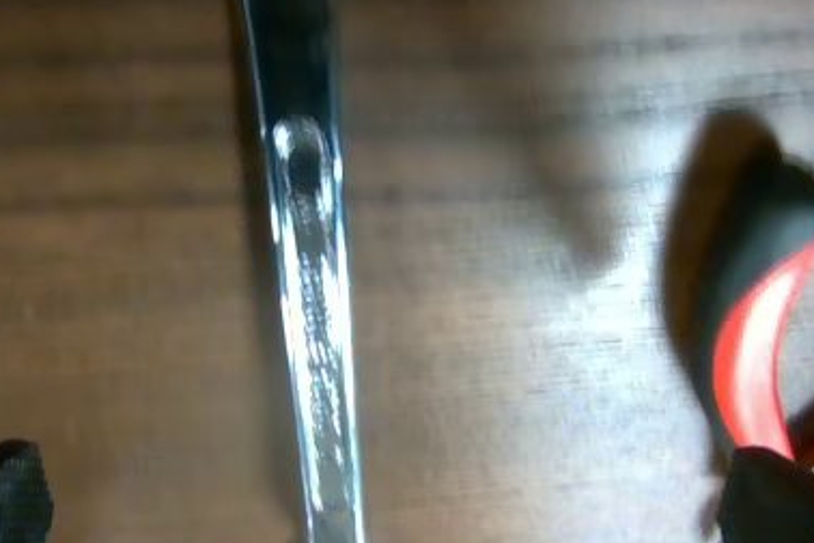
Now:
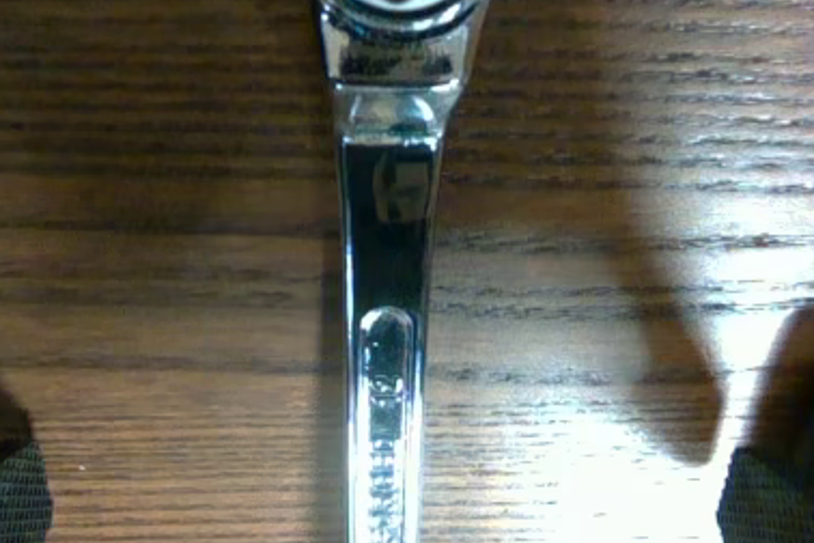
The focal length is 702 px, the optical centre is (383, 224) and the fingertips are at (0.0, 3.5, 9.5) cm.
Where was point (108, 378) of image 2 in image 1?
[42, 222]
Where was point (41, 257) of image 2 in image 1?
out of view
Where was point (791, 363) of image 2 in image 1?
[701, 164]
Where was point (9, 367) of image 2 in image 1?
out of view
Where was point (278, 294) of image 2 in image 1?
[195, 124]
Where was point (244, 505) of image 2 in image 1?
[190, 337]
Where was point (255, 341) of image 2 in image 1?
[178, 174]
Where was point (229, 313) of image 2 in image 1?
[149, 147]
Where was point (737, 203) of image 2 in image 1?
[646, 4]
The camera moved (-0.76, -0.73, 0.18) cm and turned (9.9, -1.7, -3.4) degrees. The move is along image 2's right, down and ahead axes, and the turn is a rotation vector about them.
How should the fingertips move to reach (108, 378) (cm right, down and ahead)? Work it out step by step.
Match in image 1: (42, 222)
Lens distortion: small
Without the rotation = (42, 222) rotated by (-9.9, 1.7, 3.4) degrees = (61, 324)
Disparity in y = 324 − 378 = -54 px
Pixels from centre = 324 − 224 = 100 px
Depth = (focal length × move down − pixels from centre × move ahead) / disparity = (702 × (-0.73) − 100 × 0.18) / (-54) = (-512.46 − 18) / (-54) = -530.46 / (-54) = 9.8 cm
Right of the camera = (x − centre x) × depth / focal length = (108 − 383) × 9.8 / 702 = -3.8 cm
Down from the camera = (y − centre y) × depth / focal length = (378 − 224) × 9.8 / 702 = 2.1 cm
Offset = (right, down, depth) − fingertips = (-3.8, 2.1, 9.8) − (0.0, 3.5, 9.5) = (-3.8, -1.4, 0.3) cm
Between the fingers? maybe
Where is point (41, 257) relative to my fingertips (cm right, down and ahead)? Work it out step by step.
Match in image 1: out of view, so can't triangulate
Depth ≈ 8.6 cm
Right of the camera = (x − centre x) × depth / focal length = (41 − 383) × 8.6 / 702 = -4.2 cm
Down from the camera = (y − centre y) × depth / focal length = (257 − 224) × 8.6 / 702 = 0.4 cm
Offset = (right, down, depth) − fingertips = (-4.2, 0.4, 8.6) − (0.0, 3.5, 9.5) = (-4.2, -3.1, -0.9) cm
Between the fingers? no
